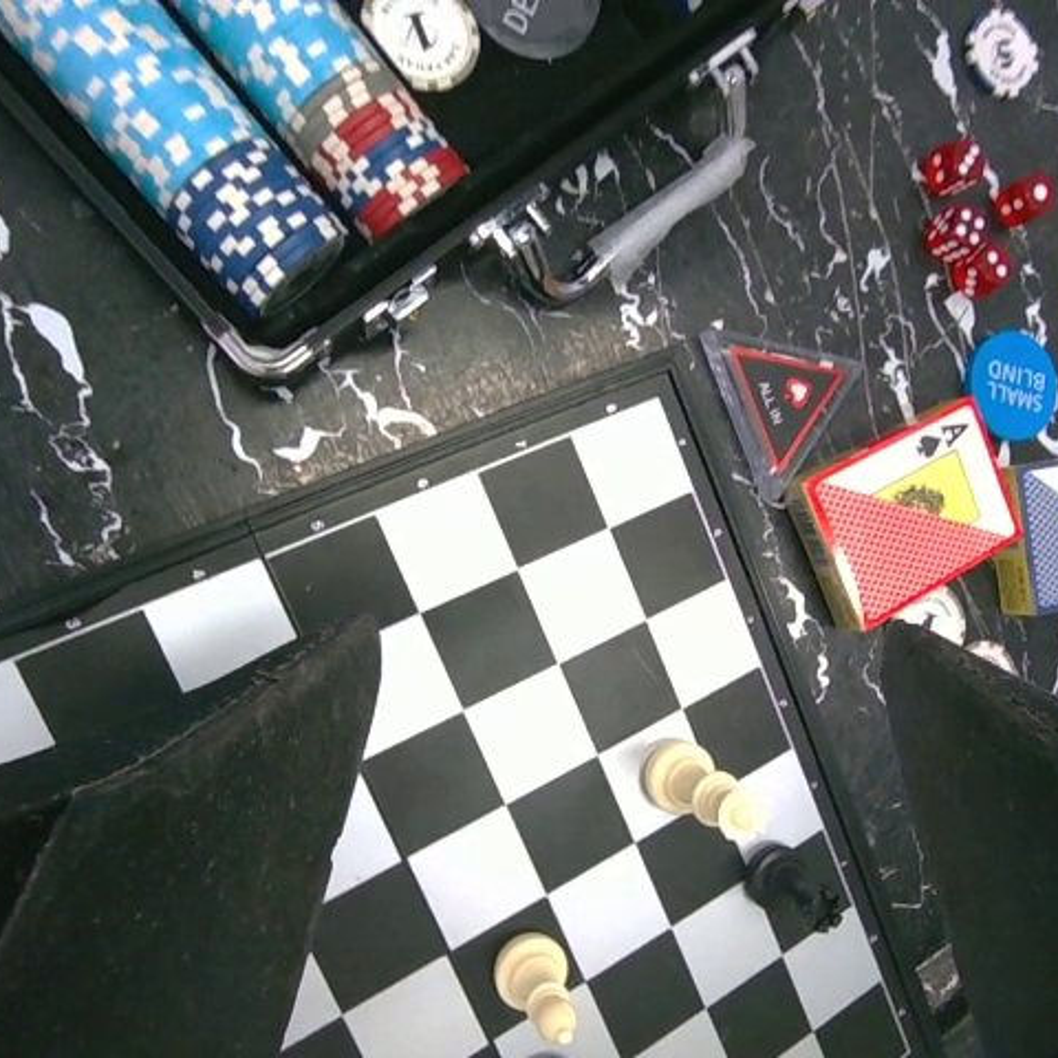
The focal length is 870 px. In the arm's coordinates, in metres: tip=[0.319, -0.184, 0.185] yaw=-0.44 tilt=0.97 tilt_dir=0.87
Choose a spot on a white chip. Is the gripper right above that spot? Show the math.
White chip: at (1001, 54)
Spot straight below the gripper: (471, 610)
Offset right in the picture ≈ 0.239 m
Offset up in the picture ≈ 0.253 m
Picture right, in the arm's axes = (cos(yaw), sin(yaw)) = (cos(-0.44), sin(-0.44)) = (0.905, -0.426)
Picture up, in the arm's axes = (-sin(yaw), cos(yaw)) = (0.426, 0.905)
Move = offset right × picture right + offset up × picture up = 0.239 × (0.905, -0.426) + 0.253 × (0.426, 0.905) = (0.324, 0.127) m
New position = tip + move = (0.319, -0.184) + (0.324, 0.127) = (0.643, -0.057) m
Length of the move = √(0.324² + 0.127²) = 0.348 m
Lined up (within 0.02 m)? 0.348 ≥ 0.02, so no
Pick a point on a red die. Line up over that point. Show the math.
Red die: at (953, 166)
Spot straight below the gripper: (471, 610)
Offset right in the picture ≈ 0.201 m
Offset up in the picture ≈ 0.189 m
Picture right, in the arm's axes = (cos(yaw), sin(yaw)) = (cos(-0.44), sin(-0.44)) = (0.905, -0.426)
Picture up, in the arm's axes = (-sin(yaw), cos(yaw)) = (0.426, 0.905)
Move = offset right × picture right + offset up × picture up = 0.201 × (0.905, -0.426) + 0.189 × (0.426, 0.905) = (0.262, 0.085) m
New position = tip + move = (0.319, -0.184) + (0.262, 0.085) = (0.581, -0.099) m
Length of the move = √(0.262² + 0.085²) = 0.275 m
Lined up before the move (within 0.02 m)? 0.275 ≥ 0.02, so no
